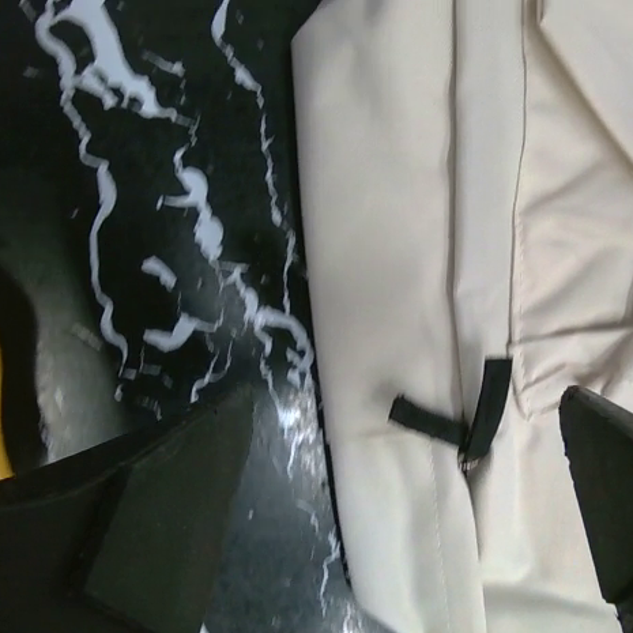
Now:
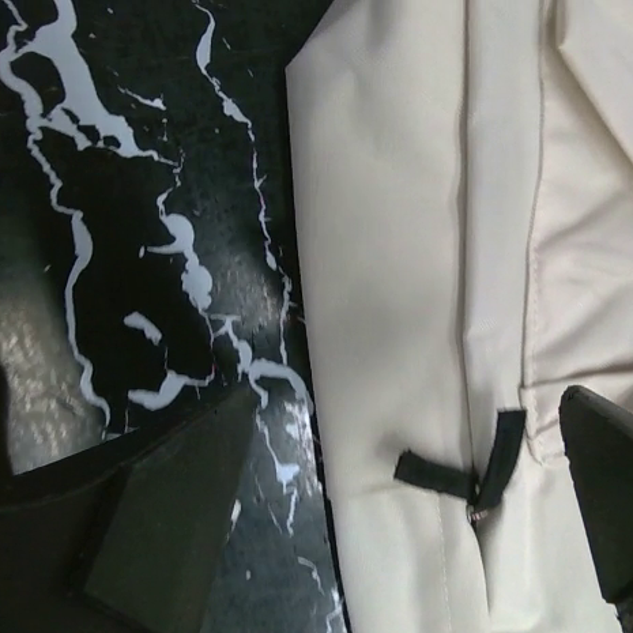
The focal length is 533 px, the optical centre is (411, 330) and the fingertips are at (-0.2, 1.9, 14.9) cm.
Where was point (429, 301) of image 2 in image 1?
[420, 258]
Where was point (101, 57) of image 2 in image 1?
[128, 25]
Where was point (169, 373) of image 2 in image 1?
[182, 316]
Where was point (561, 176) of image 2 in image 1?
[543, 145]
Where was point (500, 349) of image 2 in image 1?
[488, 305]
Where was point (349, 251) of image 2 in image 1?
[347, 206]
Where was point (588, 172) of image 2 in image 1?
[569, 142]
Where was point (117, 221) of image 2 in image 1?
[138, 175]
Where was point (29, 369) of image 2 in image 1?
[56, 306]
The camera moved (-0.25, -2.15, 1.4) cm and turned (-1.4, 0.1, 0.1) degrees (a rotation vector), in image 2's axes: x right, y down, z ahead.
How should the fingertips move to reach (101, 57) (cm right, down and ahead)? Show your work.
Same point in image 1: (128, 25)
Lens distortion: small
With the camera's turn undone = (128, 25) rotated by (1.4, -0.1, -0.1) degrees = (122, 8)
Parallax in y = 8 - 57 = -49 px
Pixels from centre = 8 - 330 = -322 px
Depth = (focal length * move down - pixels from centre * move ahead) / parallax = (533 * (-2.15) - (-322) * 1.4) / (-49) = (-1145.95 - (-450.8)) / (-49) = -695.15 / (-49) = 14.2 cm
Right of the camera ~ -8.4 cm
Down from the camera ~ -7.3 cm
Offset = (right, down, depth) - fingertips = (-8.4, -7.3, 14.2) - (-0.2, 1.9, 14.9) = (-8.2, -9.2, -0.7) cm
Between the fingers? no
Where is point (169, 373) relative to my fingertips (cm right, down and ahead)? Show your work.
Same point in image 1: (182, 316)
Lens distortion: small
With the camera's turn undone = (182, 316) rotated by (1.4, -0.1, -0.1) degrees = (181, 303)
Parallax in y = 303 - 373 = -70 px
Pixels from centre = 303 - 330 = -27 px
Depth = (focal length * move down - pixels from centre * move ahead) / parallax = (533 * (-2.15) - (-27) * 1.4) / (-70) = (-1145.95 - (-37.8)) / (-70) = -1108.15 / (-70) = 15.8 cm
Right of the camera = (x - centre x) * depth / focal length = (169 - 411) * 15.8 / 533 = -7.2 cm
Down from the camera = (y - centre y) * depth / focal length = (373 - 330) * 15.8 / 533 = 1.3 cm
Offset = (right, down, depth) - fingertips = (-7.2, 1.3, 15.8) - (-0.2, 1.9, 14.9) = (-7.0, -0.6, 0.9) cm
Between the fingers? no
